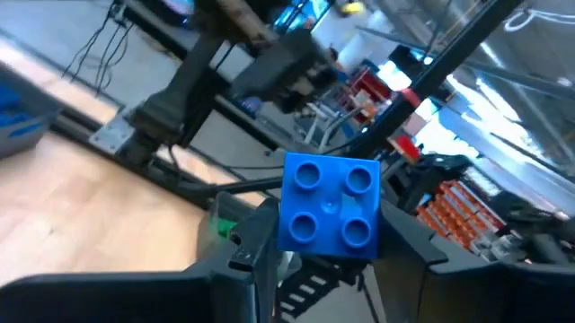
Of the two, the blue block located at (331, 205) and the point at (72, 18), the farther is the point at (72, 18).
